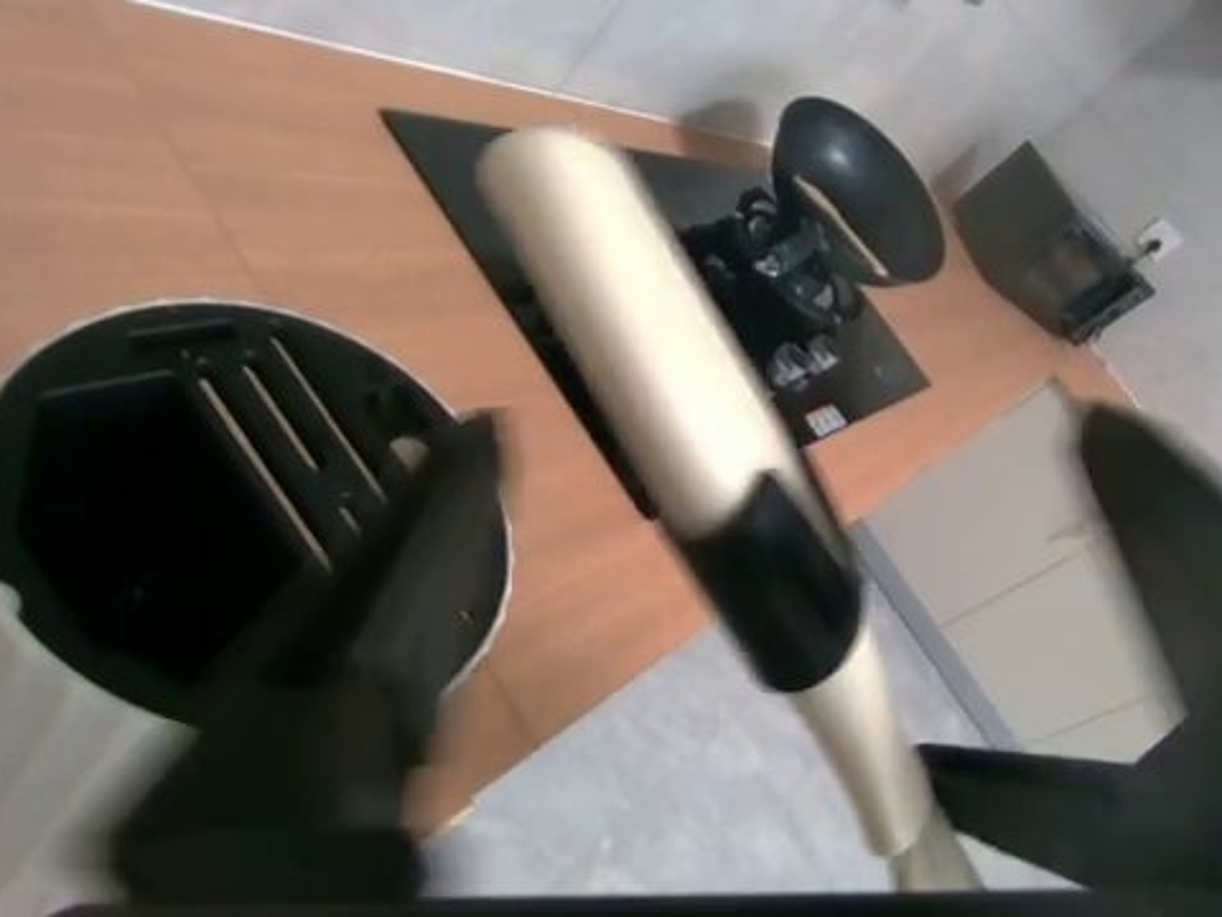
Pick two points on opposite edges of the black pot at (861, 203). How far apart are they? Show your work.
Real span ~ 25.6 cm
Edge pixels: (783, 120), (932, 277)
Span in the image = sqrt((932 - 783)**2 + (277 - 120)**2) = 216 px
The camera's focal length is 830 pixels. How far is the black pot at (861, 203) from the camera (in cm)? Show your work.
Depth = focal length * real span / span in the image = 830 * 25.6 / 216 = 98.4 cm
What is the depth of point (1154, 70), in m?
1.61
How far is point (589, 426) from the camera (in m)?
0.65
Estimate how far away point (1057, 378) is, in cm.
157.5
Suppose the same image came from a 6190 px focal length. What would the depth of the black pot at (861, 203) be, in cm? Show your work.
Depth = focal length * real span / span in the image = 6190 * 25.6 / 216 = 733.6 cm
